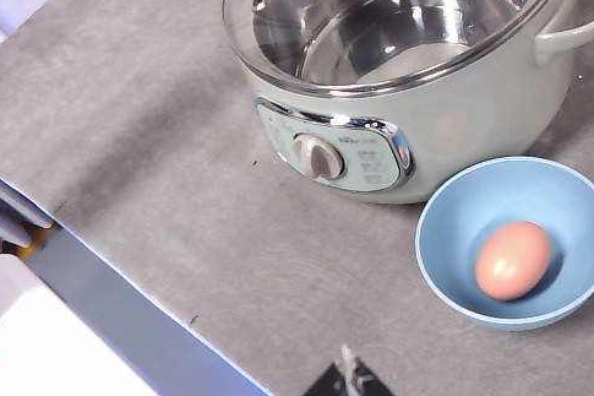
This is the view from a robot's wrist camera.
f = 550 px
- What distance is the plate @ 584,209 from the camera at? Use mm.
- Estimated at 357 millimetres.
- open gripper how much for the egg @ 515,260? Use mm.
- Best guess: 57 millimetres.
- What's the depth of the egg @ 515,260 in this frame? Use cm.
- Depth: 35.6 centimetres.
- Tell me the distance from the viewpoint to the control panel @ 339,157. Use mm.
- 378 millimetres from the camera.
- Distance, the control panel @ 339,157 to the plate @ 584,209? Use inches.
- It's about 6.5 inches.
